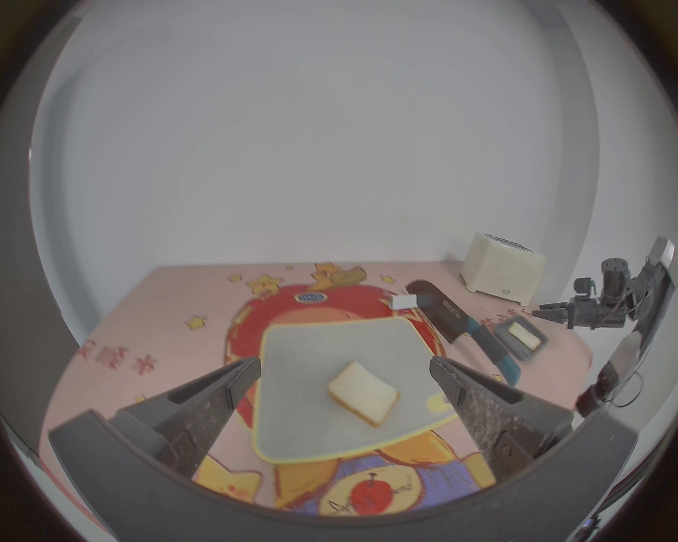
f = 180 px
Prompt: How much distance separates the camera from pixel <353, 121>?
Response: Roughly 31.8 cm

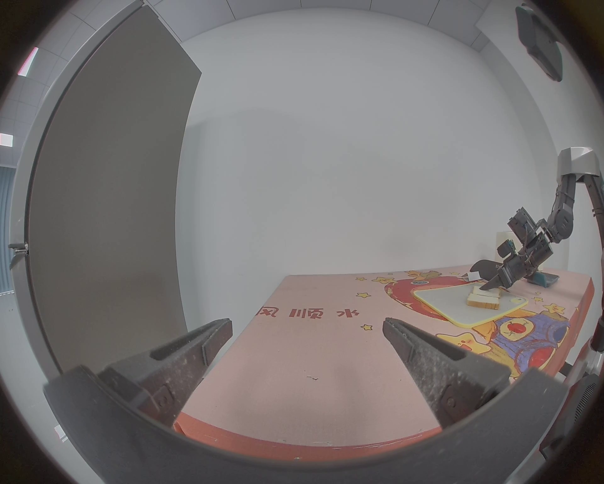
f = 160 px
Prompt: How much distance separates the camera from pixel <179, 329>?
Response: Roughly 44.2 cm

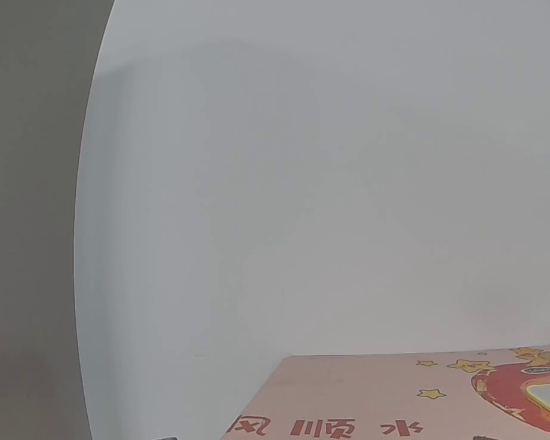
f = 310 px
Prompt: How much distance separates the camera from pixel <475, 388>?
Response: Roughly 32.9 cm

